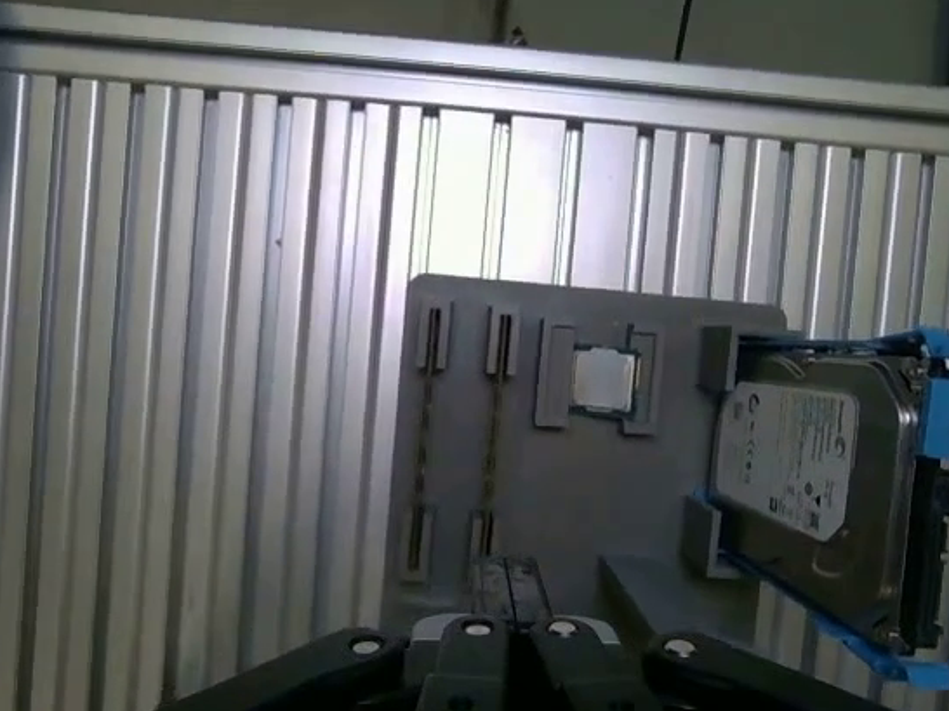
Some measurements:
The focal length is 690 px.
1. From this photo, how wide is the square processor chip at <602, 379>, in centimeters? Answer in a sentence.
To grasp the square processor chip at <602, 379>, the gripper must open about 3.1 cm.
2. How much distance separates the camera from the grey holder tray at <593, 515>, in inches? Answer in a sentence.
The grey holder tray at <593, 515> is at a depth of 14.6 in.
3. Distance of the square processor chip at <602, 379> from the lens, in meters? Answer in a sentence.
Seen from the camera, the square processor chip at <602, 379> lies at a depth of 0.361 m.
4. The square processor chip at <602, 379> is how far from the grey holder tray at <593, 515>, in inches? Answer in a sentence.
The distance of the grey holder tray at <593, 515> from the square processor chip at <602, 379> is about 2.9 in.
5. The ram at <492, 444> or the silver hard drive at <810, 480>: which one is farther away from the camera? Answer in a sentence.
Of the ram at <492, 444> and the silver hard drive at <810, 480>, the more distant from the viewpoint is the ram.
